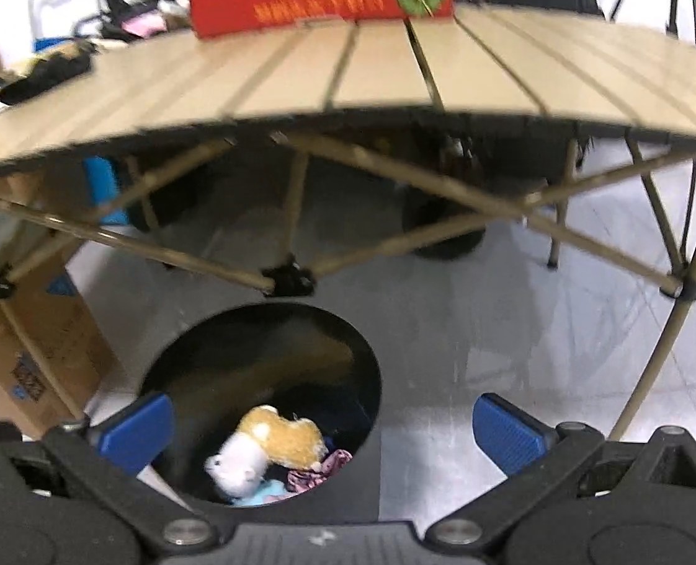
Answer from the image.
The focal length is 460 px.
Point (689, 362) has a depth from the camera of 65.6 cm.
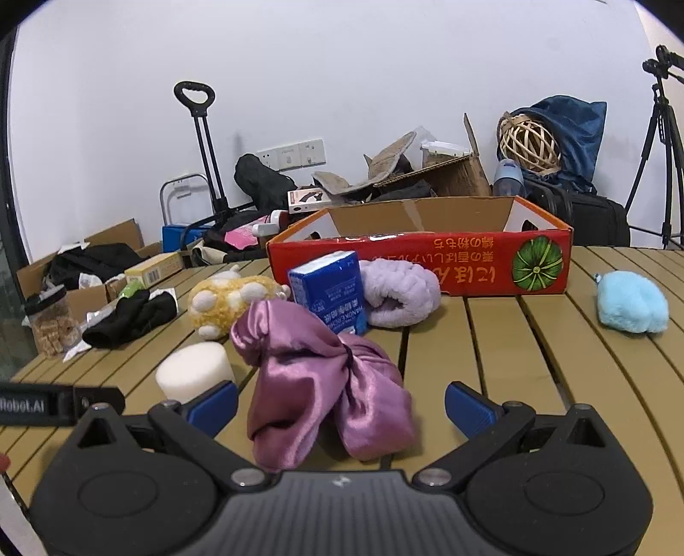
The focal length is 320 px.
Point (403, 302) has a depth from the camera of 25.6 cm.
